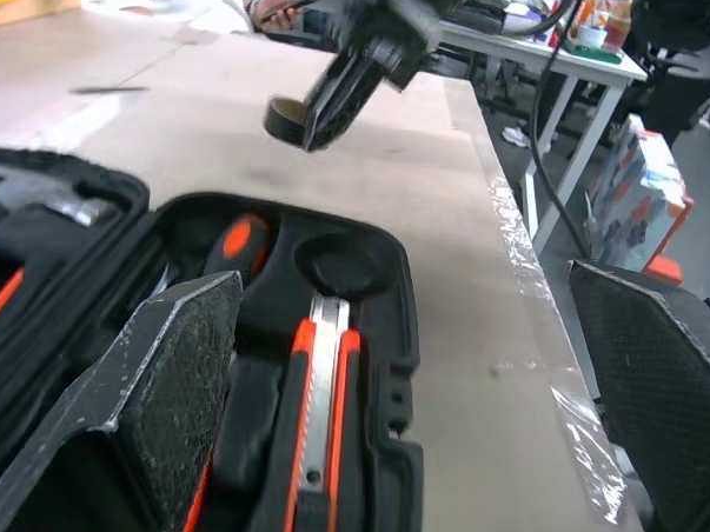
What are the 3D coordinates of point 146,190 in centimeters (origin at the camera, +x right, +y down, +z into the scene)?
(-11.2, -4.1, 25.1)

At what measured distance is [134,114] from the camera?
0.379m

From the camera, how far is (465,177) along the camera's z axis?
0.400 metres

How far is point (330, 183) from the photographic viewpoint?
0.343 metres

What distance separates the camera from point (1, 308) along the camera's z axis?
175mm

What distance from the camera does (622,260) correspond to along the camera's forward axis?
4.337ft

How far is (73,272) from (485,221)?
10.48 inches

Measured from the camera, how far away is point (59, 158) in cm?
25.5

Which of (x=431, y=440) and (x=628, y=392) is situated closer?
(x=628, y=392)

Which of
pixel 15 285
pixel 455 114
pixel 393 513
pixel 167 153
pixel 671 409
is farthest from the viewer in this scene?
pixel 455 114

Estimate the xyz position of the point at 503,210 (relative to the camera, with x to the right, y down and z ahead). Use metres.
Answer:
(0.118, -0.044, 0.366)

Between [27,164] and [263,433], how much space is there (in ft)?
0.683

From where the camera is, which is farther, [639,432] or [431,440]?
[431,440]

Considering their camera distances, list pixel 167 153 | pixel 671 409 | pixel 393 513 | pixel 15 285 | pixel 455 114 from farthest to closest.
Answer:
pixel 455 114 → pixel 167 153 → pixel 15 285 → pixel 393 513 → pixel 671 409

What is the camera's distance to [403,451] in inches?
6.20

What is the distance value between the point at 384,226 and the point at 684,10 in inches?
8.33

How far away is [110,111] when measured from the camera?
0.374 m

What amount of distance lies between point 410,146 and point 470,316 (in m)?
0.225

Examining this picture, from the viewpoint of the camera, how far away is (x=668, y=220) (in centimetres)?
119.6

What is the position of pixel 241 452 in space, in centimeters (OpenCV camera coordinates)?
(-3.7, 6.1, 15.3)

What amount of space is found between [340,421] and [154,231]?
138 mm

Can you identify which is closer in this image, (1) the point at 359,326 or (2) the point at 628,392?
(2) the point at 628,392
